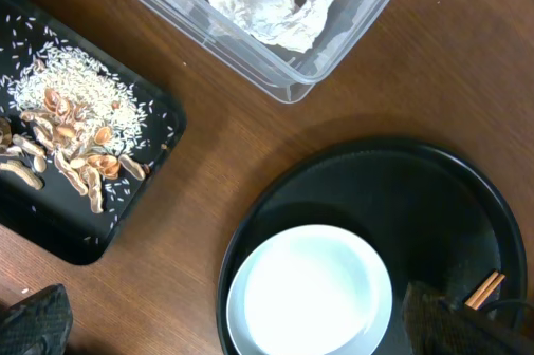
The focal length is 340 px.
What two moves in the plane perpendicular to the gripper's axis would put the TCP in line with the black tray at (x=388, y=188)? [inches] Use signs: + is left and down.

(-6.6, 4.2)

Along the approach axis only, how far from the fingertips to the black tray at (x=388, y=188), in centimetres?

27.6

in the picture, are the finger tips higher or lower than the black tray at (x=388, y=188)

lower

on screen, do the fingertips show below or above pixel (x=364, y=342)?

above

